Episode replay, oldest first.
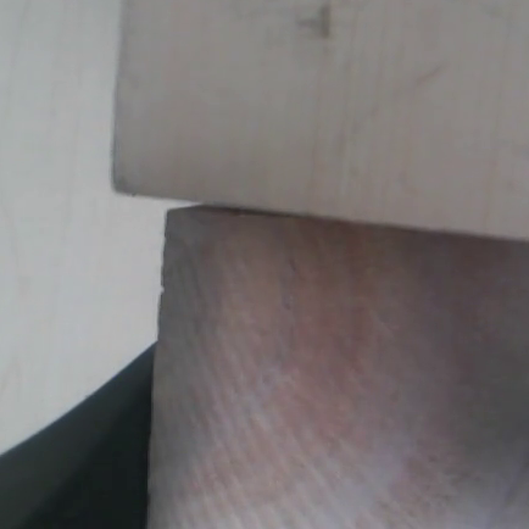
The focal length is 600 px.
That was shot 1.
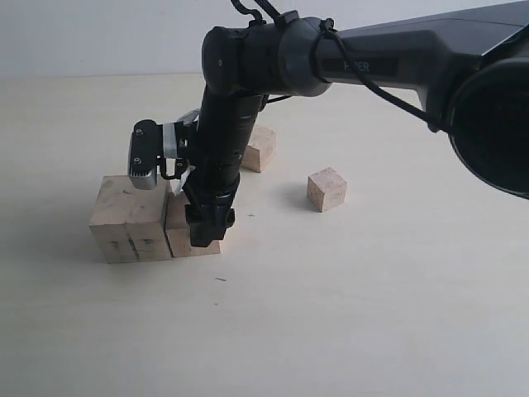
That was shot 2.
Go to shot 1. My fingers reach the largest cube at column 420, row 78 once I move 0.9 centimeters right, 6.1 centimeters up and 2.7 centimeters back.
